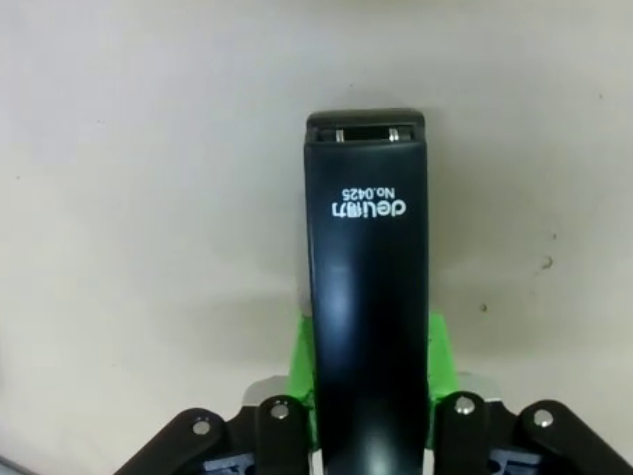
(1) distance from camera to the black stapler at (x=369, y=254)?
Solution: About 11.2cm.
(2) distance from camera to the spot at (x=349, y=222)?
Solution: About 11.0cm.
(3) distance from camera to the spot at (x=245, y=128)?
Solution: About 14.6cm.
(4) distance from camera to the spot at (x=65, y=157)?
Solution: About 15.3cm.
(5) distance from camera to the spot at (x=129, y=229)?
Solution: About 16.1cm.
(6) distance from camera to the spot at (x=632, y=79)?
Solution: About 13.0cm.
